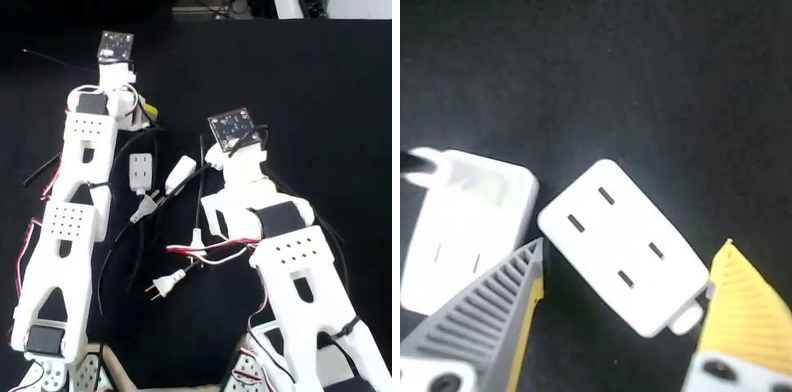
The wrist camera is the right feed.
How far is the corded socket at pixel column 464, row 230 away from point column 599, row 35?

About 7.6 cm, straight-line.

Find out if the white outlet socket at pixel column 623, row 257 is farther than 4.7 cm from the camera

yes

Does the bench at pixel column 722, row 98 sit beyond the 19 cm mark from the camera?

no

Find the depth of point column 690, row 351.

The depth is 12.0 cm.

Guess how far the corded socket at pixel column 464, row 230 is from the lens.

Roughly 11.3 cm from the viewpoint.

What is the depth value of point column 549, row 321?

Around 11.8 cm.

